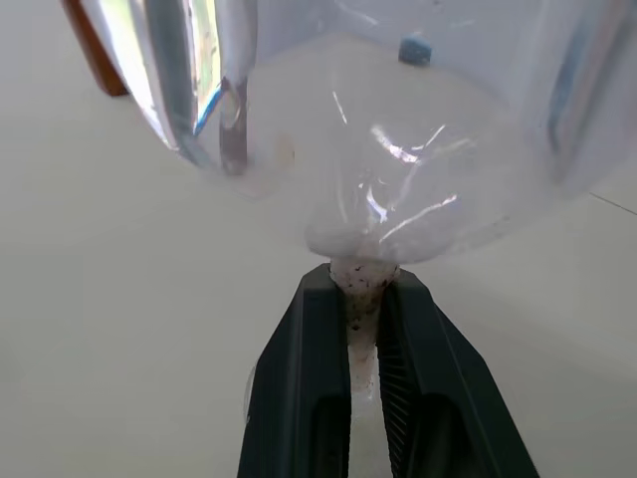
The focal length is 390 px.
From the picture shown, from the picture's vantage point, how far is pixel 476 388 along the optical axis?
62 mm

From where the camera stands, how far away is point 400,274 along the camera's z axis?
8.2 centimetres

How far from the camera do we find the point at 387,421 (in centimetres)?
7.7

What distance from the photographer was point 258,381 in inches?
2.51

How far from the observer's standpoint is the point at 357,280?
0.255 feet

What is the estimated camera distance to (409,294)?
76mm

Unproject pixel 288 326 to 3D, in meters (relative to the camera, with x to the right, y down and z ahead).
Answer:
(-0.004, 0.016, 0.071)

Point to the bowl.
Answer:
[378, 149]

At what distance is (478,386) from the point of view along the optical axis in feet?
0.21

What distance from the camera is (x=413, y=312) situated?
2.83 inches
